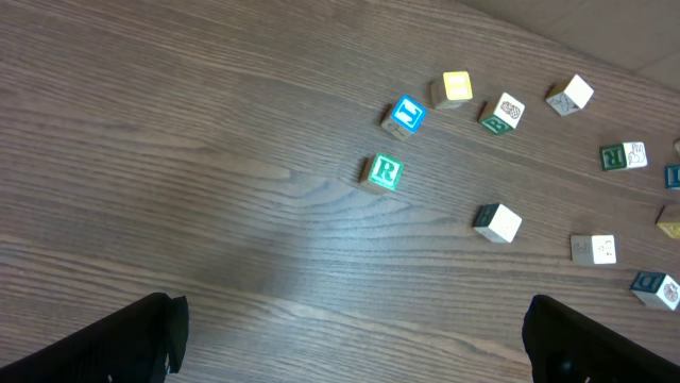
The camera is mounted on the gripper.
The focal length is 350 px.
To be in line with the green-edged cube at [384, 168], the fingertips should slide 4.2 cm to the right.
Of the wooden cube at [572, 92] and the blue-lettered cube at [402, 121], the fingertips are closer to the blue-lettered cube.
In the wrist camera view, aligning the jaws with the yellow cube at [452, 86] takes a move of 11.7 cm to the right and 1.3 cm up.
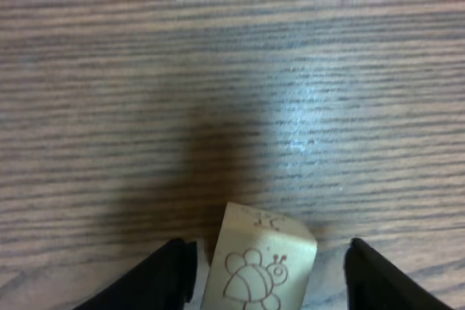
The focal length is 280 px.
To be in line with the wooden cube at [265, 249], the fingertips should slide 0.3 cm to the right.
